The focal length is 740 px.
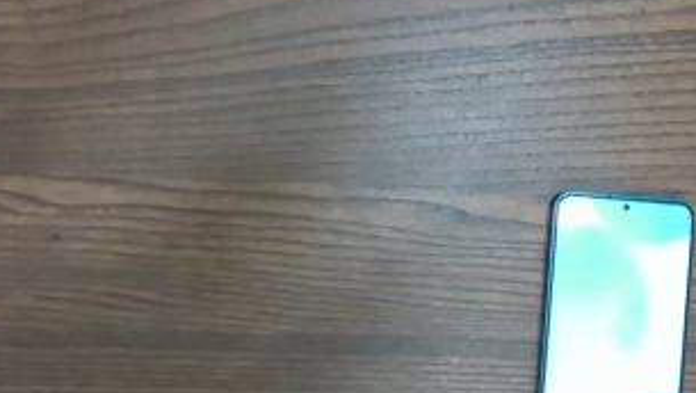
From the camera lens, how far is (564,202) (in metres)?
0.363

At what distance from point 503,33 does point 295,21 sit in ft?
0.340

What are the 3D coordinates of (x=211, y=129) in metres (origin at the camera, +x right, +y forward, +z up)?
(-0.064, 0.369, 0.033)

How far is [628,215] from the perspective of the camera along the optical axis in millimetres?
362

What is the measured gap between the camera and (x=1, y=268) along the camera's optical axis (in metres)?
0.369

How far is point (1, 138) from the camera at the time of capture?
0.368 meters

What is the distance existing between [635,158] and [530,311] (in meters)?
0.097

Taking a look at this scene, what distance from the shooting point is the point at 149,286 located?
0.369 meters

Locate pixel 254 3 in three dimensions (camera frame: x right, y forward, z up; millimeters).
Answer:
(-44, 369, 94)

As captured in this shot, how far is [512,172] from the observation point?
0.370 metres

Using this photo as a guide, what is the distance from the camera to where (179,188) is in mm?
369

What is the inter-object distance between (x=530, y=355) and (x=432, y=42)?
16.6 cm

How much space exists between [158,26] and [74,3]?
0.130 feet

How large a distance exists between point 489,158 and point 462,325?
0.279ft

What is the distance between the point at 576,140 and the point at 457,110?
0.064 metres

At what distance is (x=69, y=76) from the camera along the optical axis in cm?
36.9

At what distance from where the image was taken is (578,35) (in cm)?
37.0

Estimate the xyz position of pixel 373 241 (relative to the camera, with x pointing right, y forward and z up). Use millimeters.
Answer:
(14, 370, -22)
